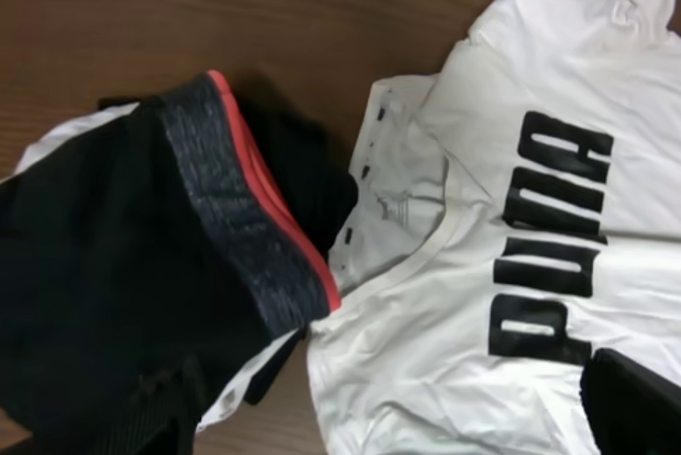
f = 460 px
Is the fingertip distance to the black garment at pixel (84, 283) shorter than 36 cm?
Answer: yes
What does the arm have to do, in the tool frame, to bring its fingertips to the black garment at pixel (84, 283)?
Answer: 17.3 cm left; 7.4 cm down; 13.7 cm forward
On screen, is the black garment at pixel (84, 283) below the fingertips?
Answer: no
